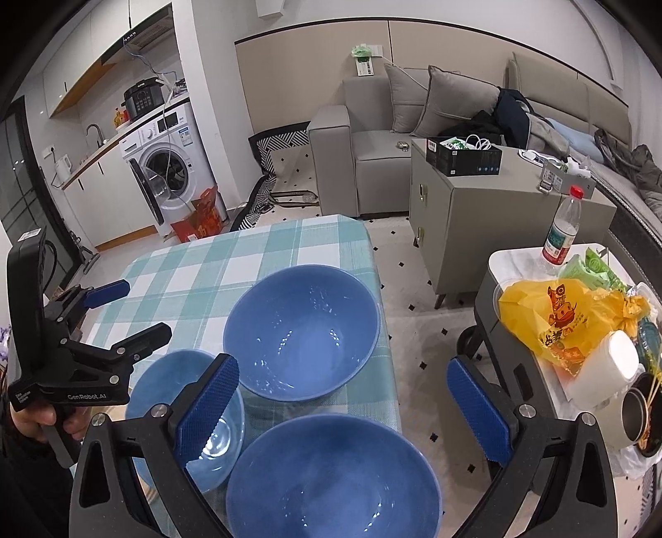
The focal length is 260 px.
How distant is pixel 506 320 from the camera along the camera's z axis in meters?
0.395

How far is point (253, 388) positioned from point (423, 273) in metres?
0.913

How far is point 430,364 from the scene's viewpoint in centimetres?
74.6

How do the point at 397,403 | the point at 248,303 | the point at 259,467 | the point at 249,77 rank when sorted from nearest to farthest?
the point at 259,467, the point at 397,403, the point at 248,303, the point at 249,77

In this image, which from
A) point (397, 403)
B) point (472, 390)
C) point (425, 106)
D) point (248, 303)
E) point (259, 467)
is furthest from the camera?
point (425, 106)

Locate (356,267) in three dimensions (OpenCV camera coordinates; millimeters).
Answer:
(23, -31, 429)

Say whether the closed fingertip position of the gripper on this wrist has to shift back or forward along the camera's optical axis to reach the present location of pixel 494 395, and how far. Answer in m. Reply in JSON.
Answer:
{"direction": "back", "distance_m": 0.056}

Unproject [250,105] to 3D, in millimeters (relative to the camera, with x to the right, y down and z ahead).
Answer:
(-668, -1313, 1410)

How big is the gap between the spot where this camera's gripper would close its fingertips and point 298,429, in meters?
0.112

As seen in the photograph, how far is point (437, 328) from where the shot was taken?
2.727 ft

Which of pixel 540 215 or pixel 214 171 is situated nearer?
pixel 540 215

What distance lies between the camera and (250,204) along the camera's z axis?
4.960 ft

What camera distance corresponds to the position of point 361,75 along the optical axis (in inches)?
48.06

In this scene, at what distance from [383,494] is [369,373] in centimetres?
15.0

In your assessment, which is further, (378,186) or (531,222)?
(378,186)

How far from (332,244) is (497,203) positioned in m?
0.425

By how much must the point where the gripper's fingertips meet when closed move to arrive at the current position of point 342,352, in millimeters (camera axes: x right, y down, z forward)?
(-2, 43, 167)

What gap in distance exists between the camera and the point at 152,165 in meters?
1.122

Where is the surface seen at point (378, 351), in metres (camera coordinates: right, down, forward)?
(0.046, 0.084, 0.319)

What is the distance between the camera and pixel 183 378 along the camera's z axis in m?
0.252

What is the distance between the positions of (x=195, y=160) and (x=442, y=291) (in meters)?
1.464

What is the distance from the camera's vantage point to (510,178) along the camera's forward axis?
1.765ft

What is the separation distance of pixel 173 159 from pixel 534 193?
1.733 meters

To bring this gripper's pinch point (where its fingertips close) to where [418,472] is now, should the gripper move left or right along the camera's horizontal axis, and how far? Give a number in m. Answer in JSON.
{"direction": "right", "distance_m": 0.059}

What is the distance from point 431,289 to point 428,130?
90.1cm

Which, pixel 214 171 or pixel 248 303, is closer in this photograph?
pixel 248 303

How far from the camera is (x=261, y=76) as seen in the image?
1245 millimetres
